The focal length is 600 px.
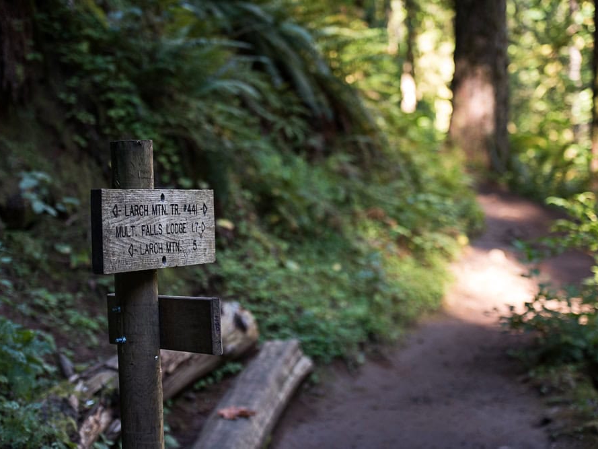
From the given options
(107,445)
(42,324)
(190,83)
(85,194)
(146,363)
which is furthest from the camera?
(190,83)

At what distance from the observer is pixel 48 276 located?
5533mm

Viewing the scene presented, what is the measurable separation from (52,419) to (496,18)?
1433cm

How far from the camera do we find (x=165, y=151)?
23.8ft

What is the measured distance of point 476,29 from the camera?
14950 millimetres

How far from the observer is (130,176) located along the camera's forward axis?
8.43 ft

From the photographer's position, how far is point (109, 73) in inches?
279

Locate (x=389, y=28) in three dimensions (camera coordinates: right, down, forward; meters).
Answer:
(3.46, -7.45, 22.72)

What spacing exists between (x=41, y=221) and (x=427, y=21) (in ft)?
75.4

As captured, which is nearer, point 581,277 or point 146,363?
point 146,363

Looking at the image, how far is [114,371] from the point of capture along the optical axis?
431cm

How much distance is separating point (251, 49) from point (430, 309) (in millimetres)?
6058

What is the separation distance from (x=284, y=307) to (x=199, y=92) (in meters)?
3.04

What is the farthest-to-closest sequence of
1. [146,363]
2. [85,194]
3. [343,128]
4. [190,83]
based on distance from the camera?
1. [343,128]
2. [190,83]
3. [85,194]
4. [146,363]

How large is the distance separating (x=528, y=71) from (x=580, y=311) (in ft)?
64.3

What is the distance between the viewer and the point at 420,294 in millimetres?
8847

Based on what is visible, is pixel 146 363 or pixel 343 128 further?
pixel 343 128

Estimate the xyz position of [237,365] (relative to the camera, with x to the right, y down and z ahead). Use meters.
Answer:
(-0.59, 1.36, 5.75)

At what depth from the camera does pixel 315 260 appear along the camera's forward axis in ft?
27.7

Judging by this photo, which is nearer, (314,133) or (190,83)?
(190,83)

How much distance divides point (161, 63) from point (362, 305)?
155 inches

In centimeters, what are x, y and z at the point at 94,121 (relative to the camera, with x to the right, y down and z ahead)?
(-230, -116, 671)

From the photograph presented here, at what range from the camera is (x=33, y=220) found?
5773 mm
